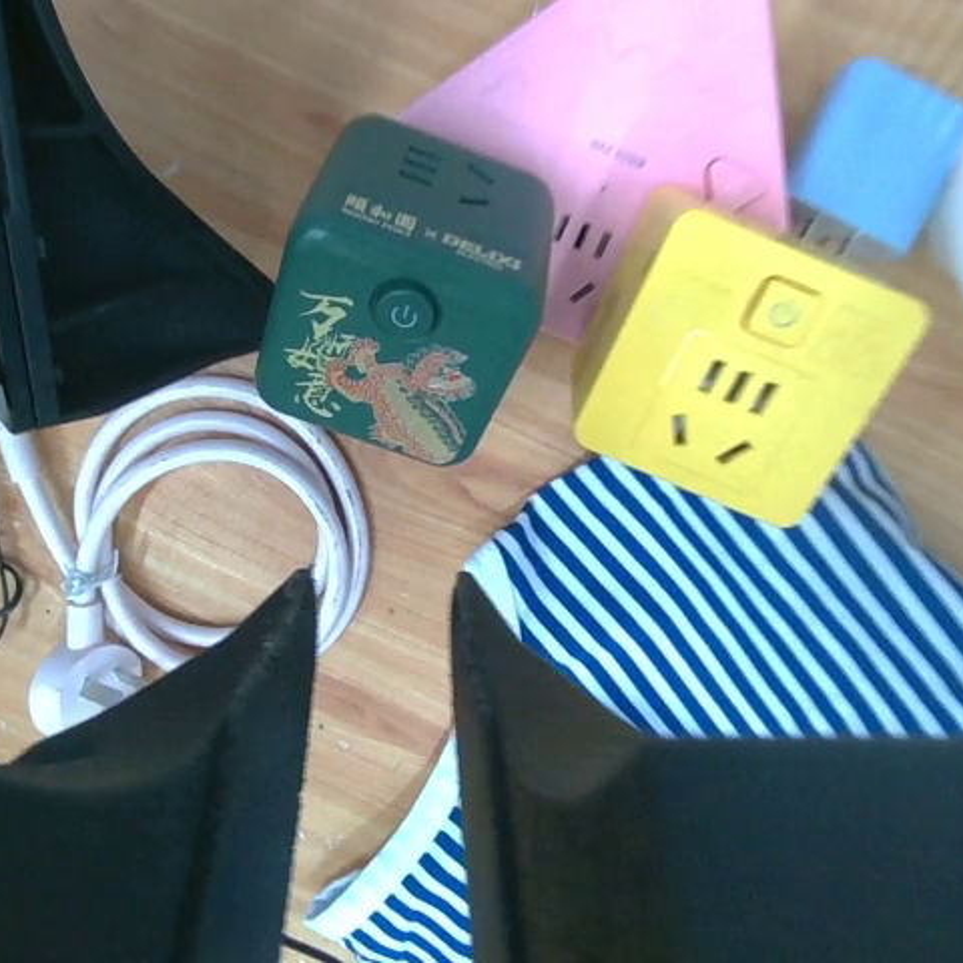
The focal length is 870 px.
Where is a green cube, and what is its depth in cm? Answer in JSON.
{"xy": [404, 319], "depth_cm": 18.5}
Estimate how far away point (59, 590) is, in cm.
30.9
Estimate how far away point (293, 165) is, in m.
0.278
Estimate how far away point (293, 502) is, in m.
0.298
